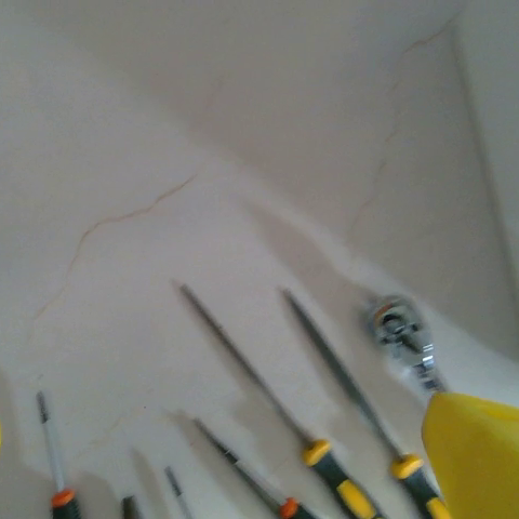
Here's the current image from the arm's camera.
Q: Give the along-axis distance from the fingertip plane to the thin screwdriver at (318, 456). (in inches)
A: 3.5 in.
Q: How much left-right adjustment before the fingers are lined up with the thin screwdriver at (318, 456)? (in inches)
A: Right 2.3 in.
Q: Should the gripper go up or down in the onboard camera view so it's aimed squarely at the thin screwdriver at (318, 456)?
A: Down.
